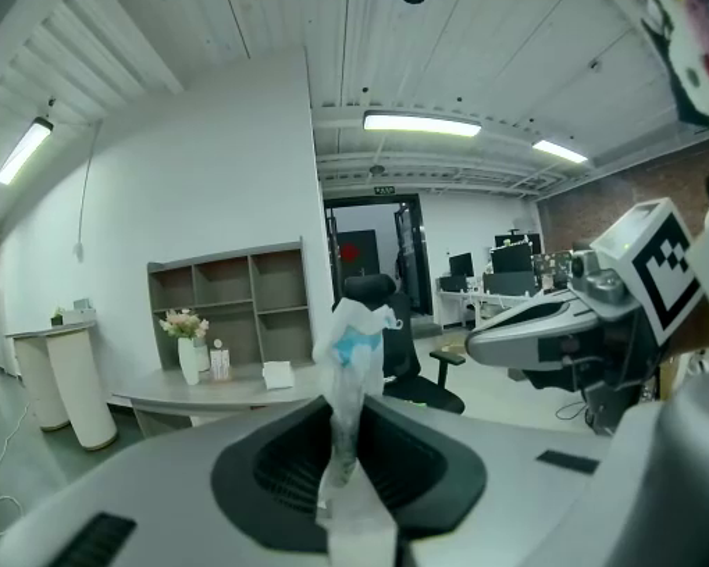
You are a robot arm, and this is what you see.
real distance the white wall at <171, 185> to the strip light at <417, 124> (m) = 1.966
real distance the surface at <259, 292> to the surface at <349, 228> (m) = 3.085
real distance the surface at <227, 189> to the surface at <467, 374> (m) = 2.565
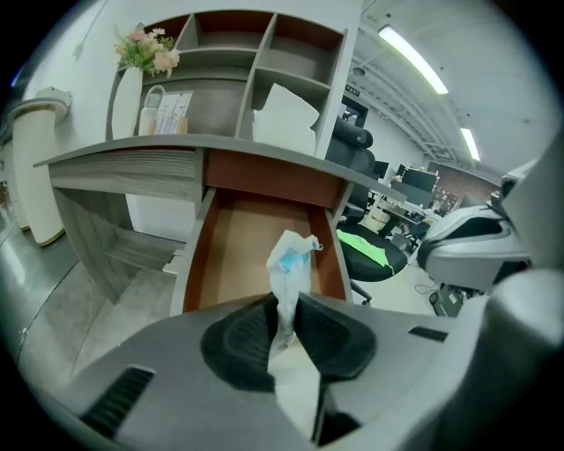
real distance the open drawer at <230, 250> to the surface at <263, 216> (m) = 0.088
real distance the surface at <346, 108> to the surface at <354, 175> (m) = 3.988
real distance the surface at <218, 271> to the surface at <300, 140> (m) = 0.239
